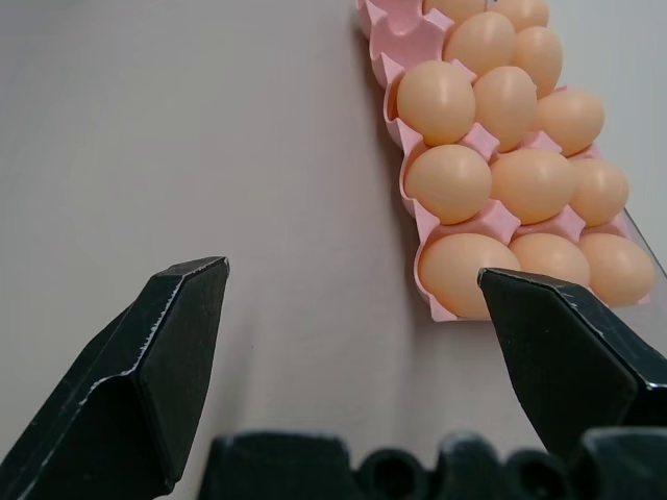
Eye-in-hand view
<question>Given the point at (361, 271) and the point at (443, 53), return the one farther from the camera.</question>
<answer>point at (443, 53)</answer>
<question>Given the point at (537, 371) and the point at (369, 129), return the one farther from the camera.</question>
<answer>point at (369, 129)</answer>
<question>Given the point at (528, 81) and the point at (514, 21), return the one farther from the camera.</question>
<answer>point at (514, 21)</answer>
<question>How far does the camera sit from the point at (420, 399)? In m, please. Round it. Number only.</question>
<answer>0.18</answer>
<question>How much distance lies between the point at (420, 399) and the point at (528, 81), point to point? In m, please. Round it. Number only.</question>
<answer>0.18</answer>
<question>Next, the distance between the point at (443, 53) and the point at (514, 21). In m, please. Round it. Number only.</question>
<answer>0.07</answer>
